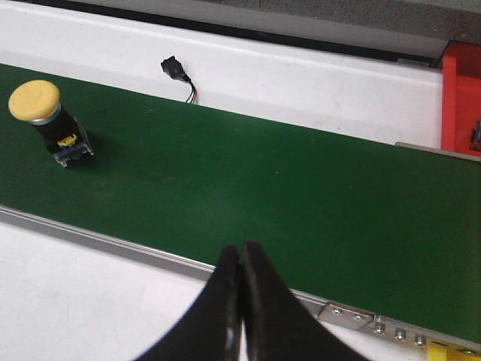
With respect to the gripper, is the yellow button located at [34, 101] located on the left or on the right?
a) right
b) left
b

left or right of the jaws: the green conveyor belt located at [366, 225]
a) right
b) left
a

As viewed from the wrist camera, by how much is the yellow button located at [34, 101] above or below the gripper's line?
a) up 2.5 centimeters
b) down 2.5 centimeters
a

please estimate depth for the yellow button located at [34, 101]
a) 15.0 centimeters
b) 48.2 centimeters
c) 26.8 centimeters
c

gripper pushed 40 centimeters where it points... still short of the green conveyor belt located at [366, 225]?
a) No
b) Yes
a

